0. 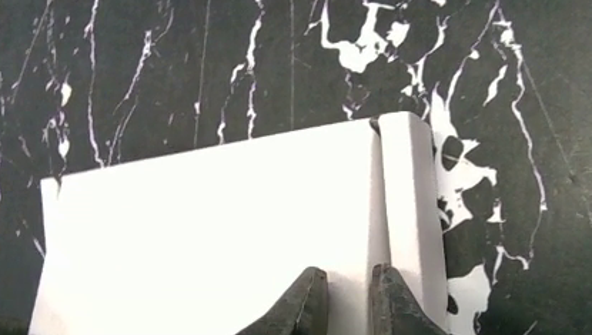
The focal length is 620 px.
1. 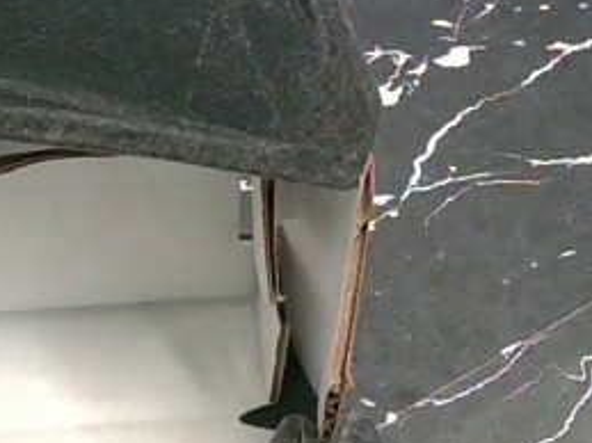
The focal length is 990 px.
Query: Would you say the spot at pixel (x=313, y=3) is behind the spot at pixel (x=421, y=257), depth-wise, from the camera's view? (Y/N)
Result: N
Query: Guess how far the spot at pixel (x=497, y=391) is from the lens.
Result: About 19.3 centimetres
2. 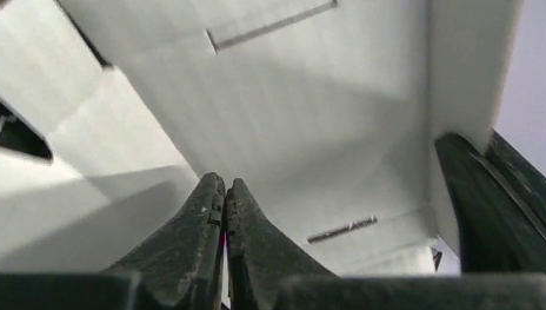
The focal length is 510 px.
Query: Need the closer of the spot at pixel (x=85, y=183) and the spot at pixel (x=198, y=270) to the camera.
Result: The spot at pixel (x=198, y=270)
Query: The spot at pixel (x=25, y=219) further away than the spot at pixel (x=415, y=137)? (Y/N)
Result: N
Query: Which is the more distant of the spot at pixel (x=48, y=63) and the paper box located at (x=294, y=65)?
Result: The paper box located at (x=294, y=65)
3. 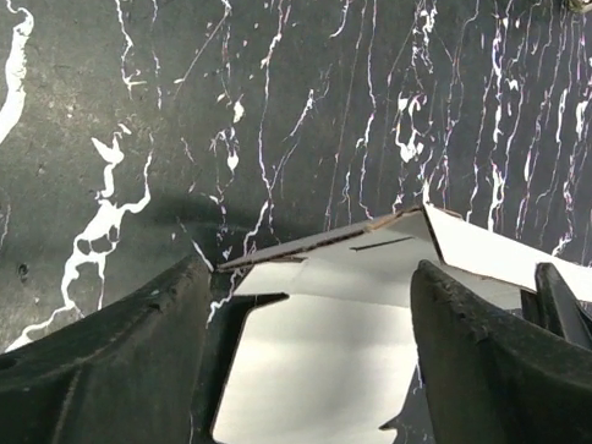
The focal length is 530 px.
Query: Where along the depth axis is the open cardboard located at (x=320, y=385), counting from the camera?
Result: About 29.5 centimetres
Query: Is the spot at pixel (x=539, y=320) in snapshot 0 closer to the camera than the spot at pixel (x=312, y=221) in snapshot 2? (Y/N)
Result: Y
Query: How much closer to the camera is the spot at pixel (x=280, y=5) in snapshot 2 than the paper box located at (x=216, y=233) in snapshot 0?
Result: 5.8 centimetres
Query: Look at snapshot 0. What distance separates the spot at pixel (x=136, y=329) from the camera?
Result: About 17.9 centimetres
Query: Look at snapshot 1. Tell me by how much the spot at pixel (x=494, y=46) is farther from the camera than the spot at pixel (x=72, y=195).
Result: About 8.6 centimetres
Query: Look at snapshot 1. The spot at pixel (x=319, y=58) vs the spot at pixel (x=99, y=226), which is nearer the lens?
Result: The spot at pixel (x=319, y=58)
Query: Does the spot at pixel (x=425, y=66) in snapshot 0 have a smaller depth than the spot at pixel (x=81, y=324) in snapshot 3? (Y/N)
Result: N
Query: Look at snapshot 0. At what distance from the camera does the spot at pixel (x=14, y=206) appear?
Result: About 27.6 centimetres
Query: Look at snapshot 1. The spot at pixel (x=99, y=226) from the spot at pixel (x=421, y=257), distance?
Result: About 7.3 centimetres
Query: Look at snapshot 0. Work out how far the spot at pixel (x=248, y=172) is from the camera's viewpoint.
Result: About 17.5 centimetres
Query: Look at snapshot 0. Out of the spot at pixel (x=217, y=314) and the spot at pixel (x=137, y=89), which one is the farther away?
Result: The spot at pixel (x=137, y=89)
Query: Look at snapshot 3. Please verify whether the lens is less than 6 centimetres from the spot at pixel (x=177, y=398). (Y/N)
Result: N
